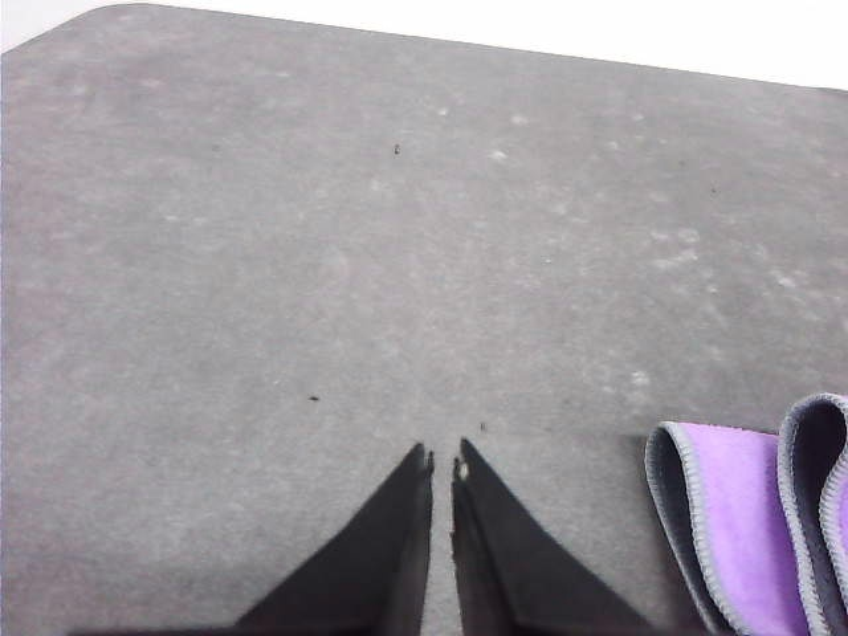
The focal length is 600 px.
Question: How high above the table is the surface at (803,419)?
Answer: 38 millimetres

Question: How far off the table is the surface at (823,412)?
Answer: 45 millimetres

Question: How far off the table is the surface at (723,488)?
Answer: 23 millimetres

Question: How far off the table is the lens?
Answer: 200 millimetres

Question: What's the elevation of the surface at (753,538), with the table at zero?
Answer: 18 millimetres

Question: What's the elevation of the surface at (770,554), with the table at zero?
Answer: 17 millimetres

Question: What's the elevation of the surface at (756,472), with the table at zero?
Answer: 23 millimetres

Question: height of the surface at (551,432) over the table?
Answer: 0 millimetres

